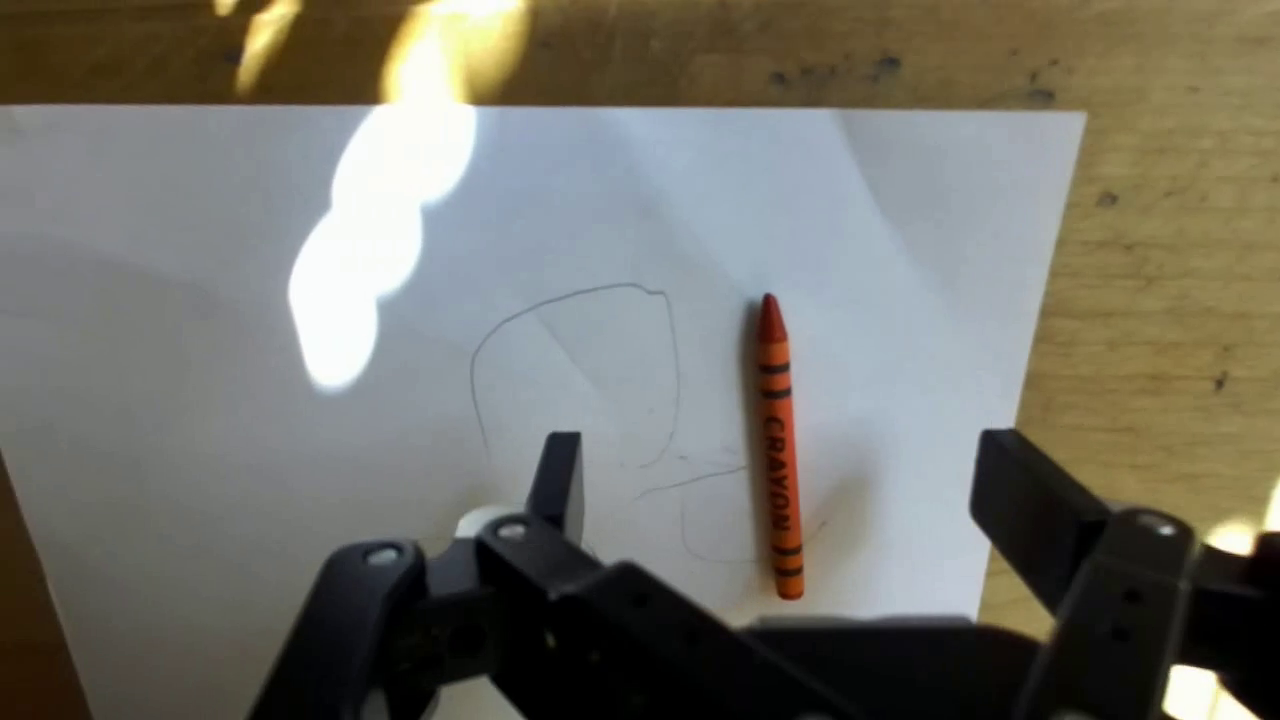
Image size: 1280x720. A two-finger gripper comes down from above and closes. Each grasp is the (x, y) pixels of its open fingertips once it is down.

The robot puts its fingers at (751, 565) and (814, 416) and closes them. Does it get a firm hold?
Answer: No

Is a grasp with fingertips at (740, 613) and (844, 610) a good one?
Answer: No

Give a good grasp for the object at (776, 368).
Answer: [[723, 455], [836, 446]]

